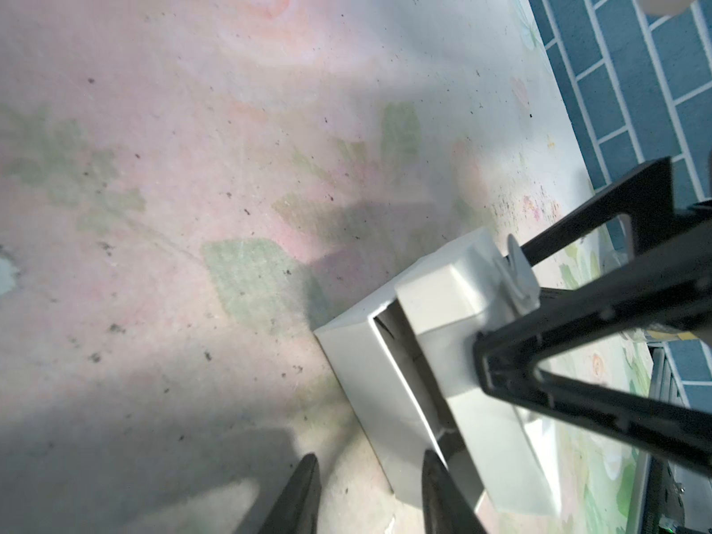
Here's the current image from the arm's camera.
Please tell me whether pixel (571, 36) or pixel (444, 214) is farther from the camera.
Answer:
pixel (571, 36)
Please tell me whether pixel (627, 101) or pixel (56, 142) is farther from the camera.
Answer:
pixel (627, 101)
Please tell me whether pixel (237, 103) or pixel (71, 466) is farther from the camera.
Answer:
pixel (237, 103)
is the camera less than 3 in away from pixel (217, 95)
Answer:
no
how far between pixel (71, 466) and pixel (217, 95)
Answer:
roughly 4 in
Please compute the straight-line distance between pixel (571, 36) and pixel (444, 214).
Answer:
roughly 18 in
